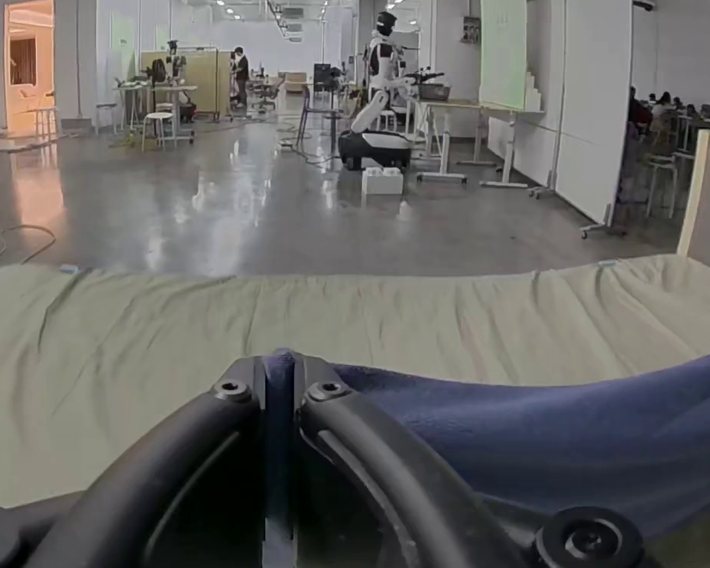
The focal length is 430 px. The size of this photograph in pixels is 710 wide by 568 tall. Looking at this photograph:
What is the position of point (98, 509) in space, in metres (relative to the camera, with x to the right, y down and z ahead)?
(-0.037, 0.038, 0.056)

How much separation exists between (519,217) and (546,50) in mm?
1600

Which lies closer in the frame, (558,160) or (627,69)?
(627,69)

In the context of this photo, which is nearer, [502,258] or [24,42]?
[502,258]

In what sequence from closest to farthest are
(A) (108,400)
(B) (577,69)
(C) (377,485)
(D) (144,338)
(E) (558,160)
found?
(C) (377,485) < (A) (108,400) < (D) (144,338) < (B) (577,69) < (E) (558,160)

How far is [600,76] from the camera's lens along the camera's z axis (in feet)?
8.300

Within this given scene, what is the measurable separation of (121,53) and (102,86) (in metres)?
0.757

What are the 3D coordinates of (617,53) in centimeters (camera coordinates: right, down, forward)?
(179.7, -134.1, 226.6)

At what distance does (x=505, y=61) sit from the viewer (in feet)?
11.761

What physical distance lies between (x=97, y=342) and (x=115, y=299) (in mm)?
157

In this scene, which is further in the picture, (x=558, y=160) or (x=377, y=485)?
(x=558, y=160)

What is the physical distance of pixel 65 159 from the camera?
4.019m

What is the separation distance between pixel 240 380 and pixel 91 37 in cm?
717.5

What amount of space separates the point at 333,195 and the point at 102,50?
484.5 cm

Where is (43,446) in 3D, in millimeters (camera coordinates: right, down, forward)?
(-380, 239, 451)

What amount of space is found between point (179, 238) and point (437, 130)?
3.044 meters

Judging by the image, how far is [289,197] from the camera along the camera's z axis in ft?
10.958

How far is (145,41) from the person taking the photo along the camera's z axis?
235.63 inches

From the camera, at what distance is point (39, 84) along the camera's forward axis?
5220mm

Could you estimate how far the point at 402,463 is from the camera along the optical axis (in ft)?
0.245

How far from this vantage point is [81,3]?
4641 millimetres

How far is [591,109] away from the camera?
272.6cm

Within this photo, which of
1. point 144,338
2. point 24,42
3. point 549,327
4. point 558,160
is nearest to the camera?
point 144,338
